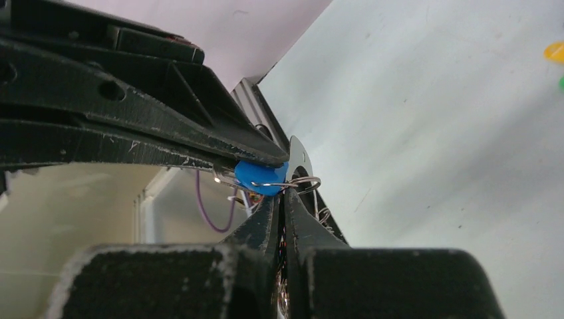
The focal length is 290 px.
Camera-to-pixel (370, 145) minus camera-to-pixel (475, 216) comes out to 12.4 cm.
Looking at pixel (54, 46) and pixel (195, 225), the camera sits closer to pixel (54, 46).
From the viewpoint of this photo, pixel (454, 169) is 35.2 cm away.
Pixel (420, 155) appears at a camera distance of 38.7 cm.
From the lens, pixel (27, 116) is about 10.7 cm away.
